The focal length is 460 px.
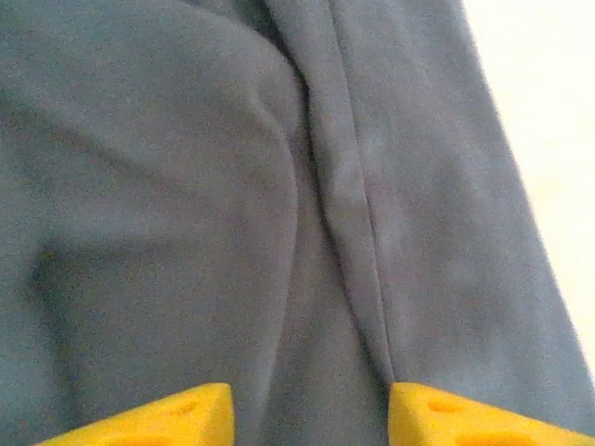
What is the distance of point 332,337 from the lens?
5.99 inches

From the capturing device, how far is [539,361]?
17.2cm

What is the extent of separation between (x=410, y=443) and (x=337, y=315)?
0.251ft

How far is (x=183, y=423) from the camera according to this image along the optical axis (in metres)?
0.07

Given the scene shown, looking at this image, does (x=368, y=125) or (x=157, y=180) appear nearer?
(x=157, y=180)

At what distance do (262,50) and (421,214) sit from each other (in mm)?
79

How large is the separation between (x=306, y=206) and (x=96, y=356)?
0.08 meters

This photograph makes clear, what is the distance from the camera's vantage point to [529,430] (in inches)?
2.70

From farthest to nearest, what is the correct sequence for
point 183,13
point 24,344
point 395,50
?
point 395,50, point 183,13, point 24,344

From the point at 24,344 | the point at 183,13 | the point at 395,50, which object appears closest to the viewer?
the point at 24,344

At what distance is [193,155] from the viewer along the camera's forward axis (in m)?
0.14

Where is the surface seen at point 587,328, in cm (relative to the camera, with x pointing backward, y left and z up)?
(-19.0, -12.3, -4.5)

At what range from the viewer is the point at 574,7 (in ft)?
0.68

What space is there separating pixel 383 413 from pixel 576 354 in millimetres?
89

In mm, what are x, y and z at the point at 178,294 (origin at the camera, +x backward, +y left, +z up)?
(-138, 36, -21)

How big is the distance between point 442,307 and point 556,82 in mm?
115

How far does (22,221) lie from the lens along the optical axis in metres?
0.13

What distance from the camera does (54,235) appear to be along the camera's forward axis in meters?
0.13

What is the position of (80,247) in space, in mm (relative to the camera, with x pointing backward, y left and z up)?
(-131, 61, -7)

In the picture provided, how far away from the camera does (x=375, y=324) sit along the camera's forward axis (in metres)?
0.16

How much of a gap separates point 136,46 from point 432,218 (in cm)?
11.4

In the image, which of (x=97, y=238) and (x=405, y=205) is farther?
(x=405, y=205)

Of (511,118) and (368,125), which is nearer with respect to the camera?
(368,125)
